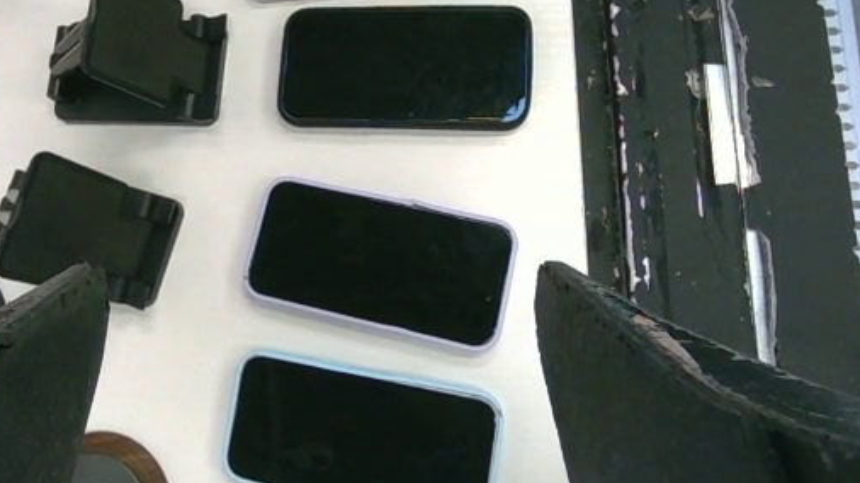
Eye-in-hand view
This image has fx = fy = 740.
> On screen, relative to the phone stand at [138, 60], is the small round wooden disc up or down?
down
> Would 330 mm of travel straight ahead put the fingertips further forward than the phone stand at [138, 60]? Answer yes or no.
yes
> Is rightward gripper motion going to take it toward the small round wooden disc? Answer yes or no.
no
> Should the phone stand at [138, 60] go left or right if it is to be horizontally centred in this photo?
right
